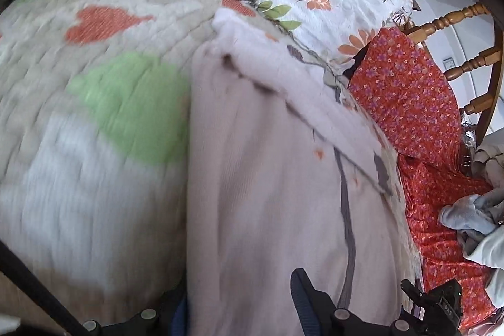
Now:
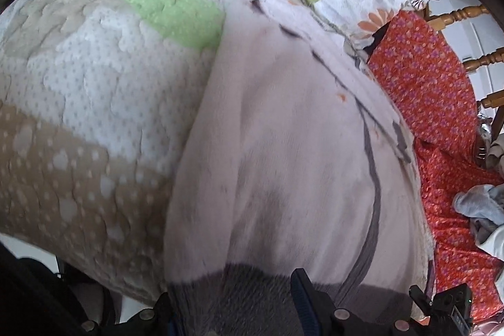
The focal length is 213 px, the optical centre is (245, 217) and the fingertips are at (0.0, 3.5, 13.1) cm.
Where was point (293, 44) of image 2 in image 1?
[268, 103]
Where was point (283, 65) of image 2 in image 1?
[257, 138]
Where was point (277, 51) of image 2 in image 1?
[249, 124]
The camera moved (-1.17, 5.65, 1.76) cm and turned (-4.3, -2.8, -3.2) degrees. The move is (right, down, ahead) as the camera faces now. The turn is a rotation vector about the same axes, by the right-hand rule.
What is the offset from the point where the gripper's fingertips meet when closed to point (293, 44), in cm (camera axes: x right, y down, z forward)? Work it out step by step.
In image 1: (268, 103)
Lens distortion: too large to triangulate
Depth by eye ≈ 17.4 cm
Right of the camera ≈ 5.3 cm
Down from the camera ≈ -19.3 cm
Offset = (right, down, depth) - fingertips = (5.3, -19.3, 17.4) - (0.0, 3.5, 13.1) = (5.3, -22.8, 4.3) cm
If I closed now, would that point be between the fingertips? no
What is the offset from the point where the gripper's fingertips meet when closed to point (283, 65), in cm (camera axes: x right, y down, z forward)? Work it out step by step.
In image 1: (257, 138)
Lens distortion: too large to triangulate
Depth by eye ≈ 14.2 cm
Right of the camera ≈ 3.1 cm
Down from the camera ≈ -12.6 cm
Offset = (right, down, depth) - fingertips = (3.1, -12.6, 14.2) - (0.0, 3.5, 13.1) = (3.1, -16.1, 1.1) cm
If I closed now, would that point be between the fingertips? no
